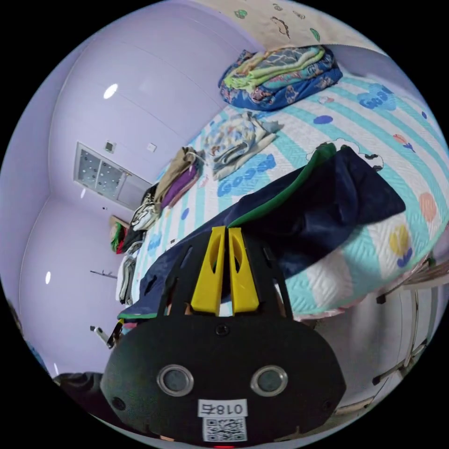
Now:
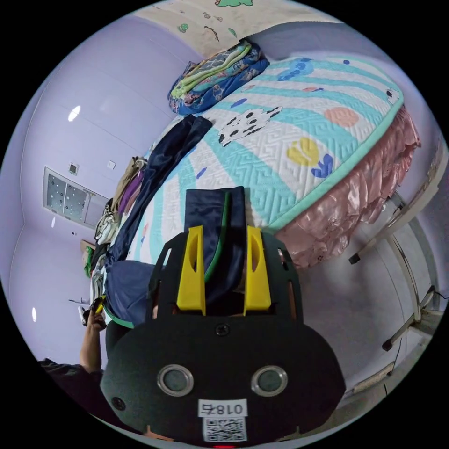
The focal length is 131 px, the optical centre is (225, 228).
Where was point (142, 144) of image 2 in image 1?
[187, 130]
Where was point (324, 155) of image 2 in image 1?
[409, 248]
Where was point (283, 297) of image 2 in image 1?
on the gripper
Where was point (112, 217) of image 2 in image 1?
[153, 207]
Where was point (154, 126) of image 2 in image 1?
[201, 113]
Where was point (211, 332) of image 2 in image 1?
on the gripper
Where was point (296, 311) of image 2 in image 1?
on the gripper
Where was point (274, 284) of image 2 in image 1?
on the gripper
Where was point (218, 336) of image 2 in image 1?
on the gripper
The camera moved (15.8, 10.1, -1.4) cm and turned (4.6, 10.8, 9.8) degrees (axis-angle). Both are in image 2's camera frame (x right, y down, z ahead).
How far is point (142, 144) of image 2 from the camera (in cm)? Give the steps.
Match in image 1: (187, 130)
Lens distortion: too large to triangulate
Depth ≈ 122.4 cm
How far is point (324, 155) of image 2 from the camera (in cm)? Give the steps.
Match in image 1: (409, 248)
Lens distortion: too large to triangulate
Depth ≈ 14.9 cm
